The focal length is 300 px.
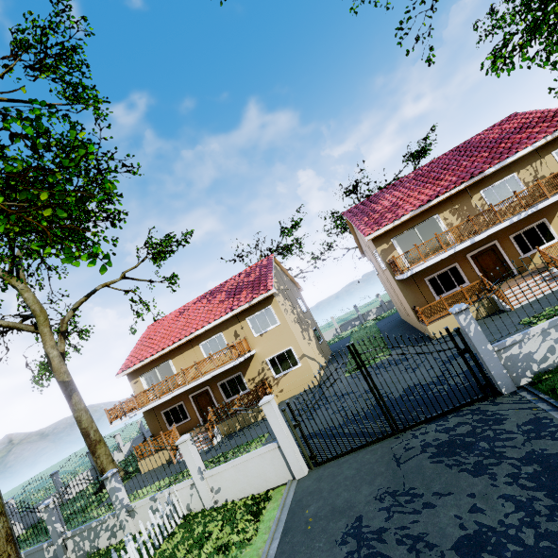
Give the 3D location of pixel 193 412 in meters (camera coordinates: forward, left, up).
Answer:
(21.37, 6.09, -9.44)

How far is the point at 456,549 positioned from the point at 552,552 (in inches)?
48.9

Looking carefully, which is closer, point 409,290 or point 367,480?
point 367,480

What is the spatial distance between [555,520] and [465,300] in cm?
1452

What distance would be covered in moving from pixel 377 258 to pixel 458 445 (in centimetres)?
1516

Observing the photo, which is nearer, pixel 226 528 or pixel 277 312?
pixel 226 528

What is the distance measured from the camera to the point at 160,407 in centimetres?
2203

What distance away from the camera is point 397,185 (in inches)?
878

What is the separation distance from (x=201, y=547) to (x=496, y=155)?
73.1 ft

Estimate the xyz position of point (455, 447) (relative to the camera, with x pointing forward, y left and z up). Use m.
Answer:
(6.88, -4.05, -3.87)

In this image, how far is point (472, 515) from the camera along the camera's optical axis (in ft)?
16.5

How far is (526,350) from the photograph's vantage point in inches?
313

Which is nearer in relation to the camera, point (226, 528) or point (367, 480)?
point (367, 480)

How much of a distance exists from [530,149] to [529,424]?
53.4 feet

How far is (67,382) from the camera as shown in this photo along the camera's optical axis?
21.4m

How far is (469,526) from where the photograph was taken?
486cm

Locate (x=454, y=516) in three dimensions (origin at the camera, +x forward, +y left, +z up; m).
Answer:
(5.17, -3.03, -4.12)

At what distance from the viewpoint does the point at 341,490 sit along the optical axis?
7.48 meters

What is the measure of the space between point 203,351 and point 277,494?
13470 millimetres

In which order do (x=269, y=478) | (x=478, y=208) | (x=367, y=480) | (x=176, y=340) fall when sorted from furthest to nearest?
(x=176, y=340)
(x=478, y=208)
(x=269, y=478)
(x=367, y=480)

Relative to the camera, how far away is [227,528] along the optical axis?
838 cm

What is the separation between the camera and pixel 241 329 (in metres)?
20.7

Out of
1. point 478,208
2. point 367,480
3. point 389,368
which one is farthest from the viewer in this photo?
point 478,208
